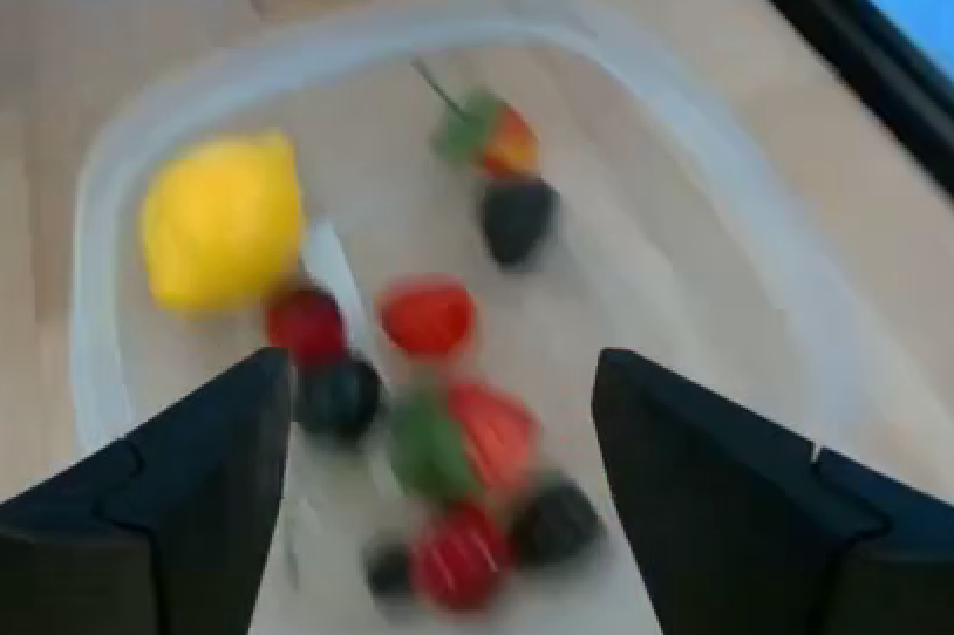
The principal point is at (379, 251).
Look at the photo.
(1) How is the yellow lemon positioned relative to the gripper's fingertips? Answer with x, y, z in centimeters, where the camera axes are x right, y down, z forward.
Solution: [-5.0, -2.9, 8.7]
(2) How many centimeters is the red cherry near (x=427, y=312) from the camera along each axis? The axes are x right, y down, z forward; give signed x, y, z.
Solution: [1.3, 1.6, 19.9]
